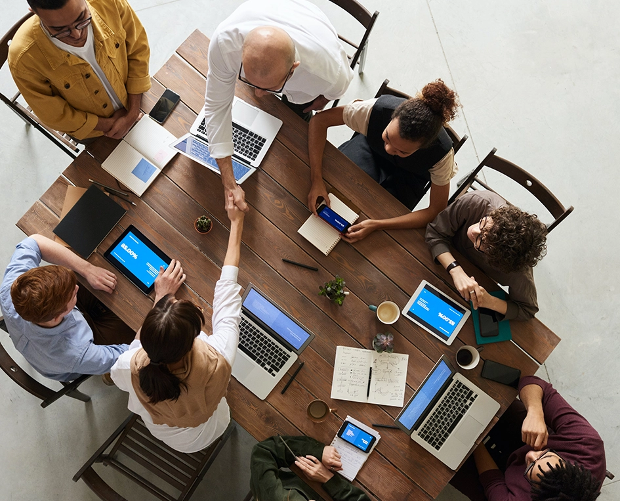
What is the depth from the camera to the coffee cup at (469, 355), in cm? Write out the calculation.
Edges: (455, 357), (479, 357)
True size across the view ≈ 11.0 cm
Apparent size = 479 − 455 = 24 px
Focal length ≈ 460 px
Distance = focal length × true size ÷ apparent size = 460 × 11.0 ÷ 24 = 210.8 cm
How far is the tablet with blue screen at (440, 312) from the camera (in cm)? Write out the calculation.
Edges: (411, 296), (460, 329)
True size across the view ≈ 27.5 cm
Apparent size = √((460 − 411)² + (329 − 296)²) = 59 px
Distance = focal length × true size ÷ apparent size = 460 × 27.5 ÷ 59 = 214.4 cm
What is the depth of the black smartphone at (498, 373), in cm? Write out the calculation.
Edges: (482, 367), (519, 379)
True size across the view ≈ 17.6 cm
Apparent size = √((519 − 482)² + (379 − 367)²) = 39 px
Distance = focal length × true size ÷ apparent size = 460 × 17.6 ÷ 39 = 207.6 cm
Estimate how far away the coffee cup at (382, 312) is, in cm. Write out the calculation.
Edges: (368, 308), (399, 308)
True size across the view ≈ 14.0 cm
Apparent size = 399 − 368 = 31 px
Distance = focal length × true size ÷ apparent size = 460 × 14.0 ÷ 31 = 207.7 cm
